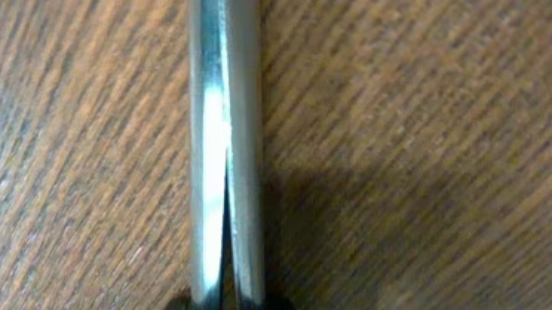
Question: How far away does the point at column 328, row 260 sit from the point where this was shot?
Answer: About 0.091m

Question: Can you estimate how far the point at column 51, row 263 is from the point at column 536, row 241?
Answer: About 0.090m

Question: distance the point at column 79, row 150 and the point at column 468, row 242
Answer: About 0.071m

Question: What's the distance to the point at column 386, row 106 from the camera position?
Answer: About 0.079m

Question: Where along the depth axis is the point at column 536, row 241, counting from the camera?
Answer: About 0.093m

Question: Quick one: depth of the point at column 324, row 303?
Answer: About 0.095m

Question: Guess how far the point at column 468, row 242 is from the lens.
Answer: About 0.092m

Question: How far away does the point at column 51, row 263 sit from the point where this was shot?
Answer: About 0.087m

